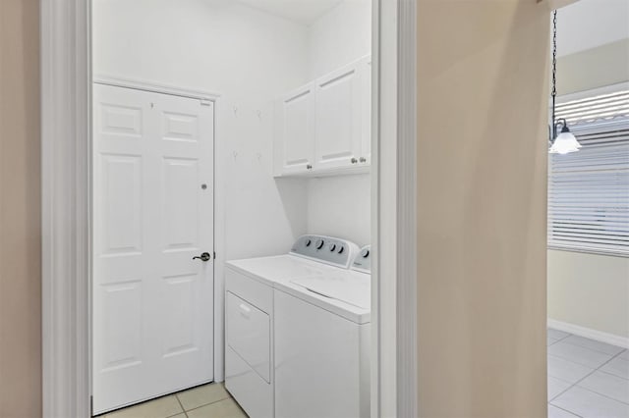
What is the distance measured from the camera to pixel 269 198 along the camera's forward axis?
2.99 m

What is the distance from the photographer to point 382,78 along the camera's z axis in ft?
3.59

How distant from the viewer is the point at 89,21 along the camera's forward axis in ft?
2.35

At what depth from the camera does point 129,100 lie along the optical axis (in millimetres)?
2398

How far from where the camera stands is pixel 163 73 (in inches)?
99.7

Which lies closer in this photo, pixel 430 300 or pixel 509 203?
pixel 430 300

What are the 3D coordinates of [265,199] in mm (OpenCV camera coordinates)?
(-398, -76, 2971)

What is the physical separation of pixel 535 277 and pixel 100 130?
254 centimetres

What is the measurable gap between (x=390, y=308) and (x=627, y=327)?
3.59 m

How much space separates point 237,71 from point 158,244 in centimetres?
145

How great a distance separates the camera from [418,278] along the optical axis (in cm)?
111

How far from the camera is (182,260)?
2.60 meters

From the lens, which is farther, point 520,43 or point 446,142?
point 520,43

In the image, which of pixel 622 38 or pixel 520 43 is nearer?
pixel 520 43

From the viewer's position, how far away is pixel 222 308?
2738 mm

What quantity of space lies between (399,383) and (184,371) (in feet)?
6.74

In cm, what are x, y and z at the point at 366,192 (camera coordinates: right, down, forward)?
(37, -12, 260)

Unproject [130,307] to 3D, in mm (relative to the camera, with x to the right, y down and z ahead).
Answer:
(-1226, 657, 2412)

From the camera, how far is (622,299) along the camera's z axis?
11.1 feet

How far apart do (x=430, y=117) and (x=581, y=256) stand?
139 inches

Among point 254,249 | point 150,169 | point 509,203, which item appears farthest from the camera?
point 254,249

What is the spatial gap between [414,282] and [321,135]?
1.56 meters

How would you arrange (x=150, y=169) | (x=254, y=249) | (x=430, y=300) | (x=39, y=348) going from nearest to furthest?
(x=39, y=348), (x=430, y=300), (x=150, y=169), (x=254, y=249)
